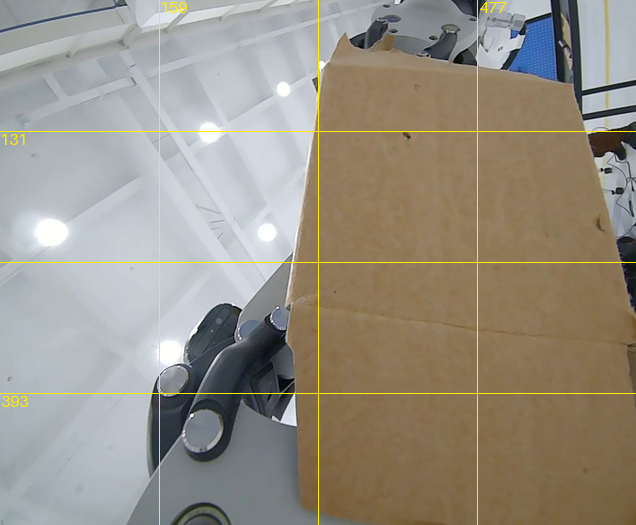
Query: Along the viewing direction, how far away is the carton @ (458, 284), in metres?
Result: 0.06 metres
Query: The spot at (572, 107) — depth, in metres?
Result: 0.07 metres
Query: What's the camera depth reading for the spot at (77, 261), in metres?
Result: 3.61 metres
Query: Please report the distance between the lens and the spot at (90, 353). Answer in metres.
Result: 3.82 metres
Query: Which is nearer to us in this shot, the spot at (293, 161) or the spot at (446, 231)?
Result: the spot at (446, 231)
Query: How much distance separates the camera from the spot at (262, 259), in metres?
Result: 5.17 metres
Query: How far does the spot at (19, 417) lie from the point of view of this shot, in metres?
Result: 3.41 metres
